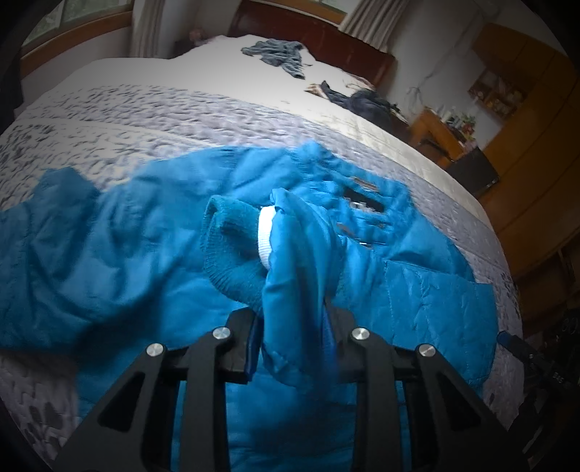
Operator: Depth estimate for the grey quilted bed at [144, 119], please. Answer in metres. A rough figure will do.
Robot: 0.23 meters
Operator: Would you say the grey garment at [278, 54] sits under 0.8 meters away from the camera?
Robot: no
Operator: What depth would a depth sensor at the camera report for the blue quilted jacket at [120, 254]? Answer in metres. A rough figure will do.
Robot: 0.12 meters
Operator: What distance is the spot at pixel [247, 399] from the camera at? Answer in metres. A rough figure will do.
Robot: 0.12 meters
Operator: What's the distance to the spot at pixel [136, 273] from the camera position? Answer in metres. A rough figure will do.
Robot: 0.12 meters
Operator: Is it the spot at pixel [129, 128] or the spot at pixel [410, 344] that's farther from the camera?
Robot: the spot at pixel [129, 128]
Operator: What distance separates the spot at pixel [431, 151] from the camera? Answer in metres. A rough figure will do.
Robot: 1.71 meters
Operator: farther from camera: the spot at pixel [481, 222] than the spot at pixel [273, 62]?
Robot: no
